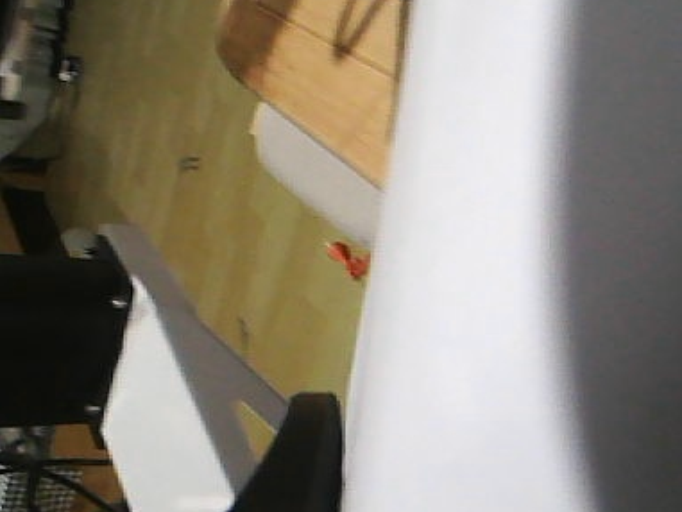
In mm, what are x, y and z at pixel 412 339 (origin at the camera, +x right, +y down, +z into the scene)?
(6, 7, 75)

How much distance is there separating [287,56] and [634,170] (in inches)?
14.72

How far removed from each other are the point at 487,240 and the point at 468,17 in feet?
0.06

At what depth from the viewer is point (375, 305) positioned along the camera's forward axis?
8.8 cm

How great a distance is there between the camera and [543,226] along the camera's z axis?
61 millimetres

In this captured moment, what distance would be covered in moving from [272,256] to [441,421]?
68.31 inches

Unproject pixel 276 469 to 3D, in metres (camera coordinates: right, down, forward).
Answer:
(-0.007, 0.023, 0.097)

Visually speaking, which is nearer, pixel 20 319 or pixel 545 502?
pixel 545 502

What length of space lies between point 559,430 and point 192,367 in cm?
41.9

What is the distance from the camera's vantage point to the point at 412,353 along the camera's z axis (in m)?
0.07

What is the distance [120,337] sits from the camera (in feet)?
1.62

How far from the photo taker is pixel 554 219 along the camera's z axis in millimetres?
61

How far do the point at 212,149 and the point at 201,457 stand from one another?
1684mm

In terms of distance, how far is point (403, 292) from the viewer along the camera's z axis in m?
0.08

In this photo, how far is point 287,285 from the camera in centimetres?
174.2

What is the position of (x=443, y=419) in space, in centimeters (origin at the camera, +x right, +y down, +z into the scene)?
(0.8, 1.3, 7.1)

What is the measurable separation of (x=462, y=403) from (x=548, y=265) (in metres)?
0.01

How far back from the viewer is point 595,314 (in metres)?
0.06

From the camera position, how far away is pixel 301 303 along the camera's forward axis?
1.69 meters

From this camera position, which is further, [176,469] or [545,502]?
[176,469]

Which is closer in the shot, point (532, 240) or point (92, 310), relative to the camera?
point (532, 240)
